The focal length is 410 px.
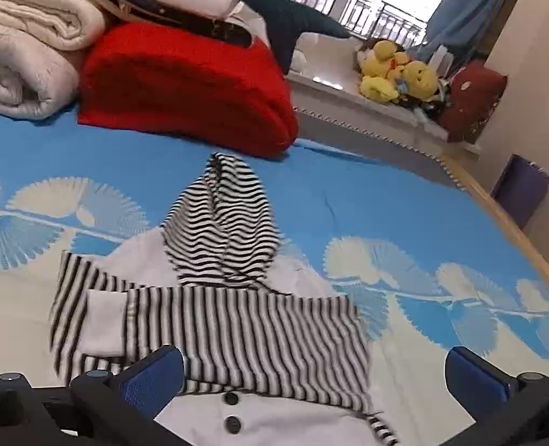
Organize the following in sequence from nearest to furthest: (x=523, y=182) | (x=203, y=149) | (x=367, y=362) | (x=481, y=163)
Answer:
(x=367, y=362) → (x=203, y=149) → (x=523, y=182) → (x=481, y=163)

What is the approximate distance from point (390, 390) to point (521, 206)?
4.358 ft

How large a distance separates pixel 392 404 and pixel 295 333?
0.588 ft

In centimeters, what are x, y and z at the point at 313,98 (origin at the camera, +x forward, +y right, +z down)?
(149.1, 14.0, -47.8)

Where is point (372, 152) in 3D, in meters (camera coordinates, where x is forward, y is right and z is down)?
(1.402, 0.346, -0.254)

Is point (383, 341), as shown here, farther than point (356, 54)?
No

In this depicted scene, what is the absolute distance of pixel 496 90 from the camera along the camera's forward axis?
149.2cm

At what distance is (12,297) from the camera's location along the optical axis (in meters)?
0.462

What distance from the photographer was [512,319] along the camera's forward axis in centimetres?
83.0

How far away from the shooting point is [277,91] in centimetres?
99.1

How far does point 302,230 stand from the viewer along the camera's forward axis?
0.845 meters

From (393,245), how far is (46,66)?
94.0 cm

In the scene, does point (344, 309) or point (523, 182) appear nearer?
point (344, 309)

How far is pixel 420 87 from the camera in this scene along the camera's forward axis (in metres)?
1.585

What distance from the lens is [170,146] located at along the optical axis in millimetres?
961

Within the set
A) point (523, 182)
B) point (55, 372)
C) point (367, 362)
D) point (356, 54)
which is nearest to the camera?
point (55, 372)

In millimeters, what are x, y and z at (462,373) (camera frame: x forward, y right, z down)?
(113, 60, 48)

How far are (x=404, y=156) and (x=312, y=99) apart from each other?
1.386 ft

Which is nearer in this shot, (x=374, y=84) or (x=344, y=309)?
(x=344, y=309)

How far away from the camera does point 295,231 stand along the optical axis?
2.742 feet

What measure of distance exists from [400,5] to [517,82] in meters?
0.953

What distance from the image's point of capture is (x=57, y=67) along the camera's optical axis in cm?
82.6

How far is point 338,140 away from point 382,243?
1.866 ft
